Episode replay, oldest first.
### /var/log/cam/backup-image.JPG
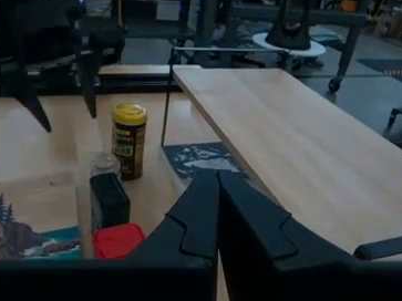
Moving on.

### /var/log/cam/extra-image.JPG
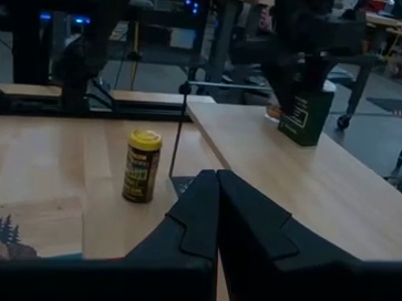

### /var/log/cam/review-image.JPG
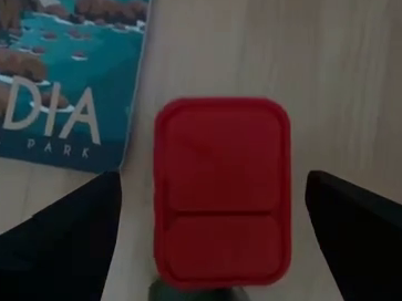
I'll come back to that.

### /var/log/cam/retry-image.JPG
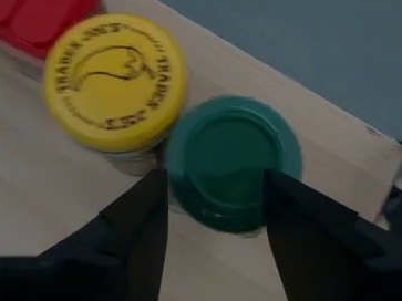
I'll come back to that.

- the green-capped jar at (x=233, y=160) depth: 111 mm.
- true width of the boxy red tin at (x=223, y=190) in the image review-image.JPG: 46 mm.
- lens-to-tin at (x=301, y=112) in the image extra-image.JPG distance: 482 mm.
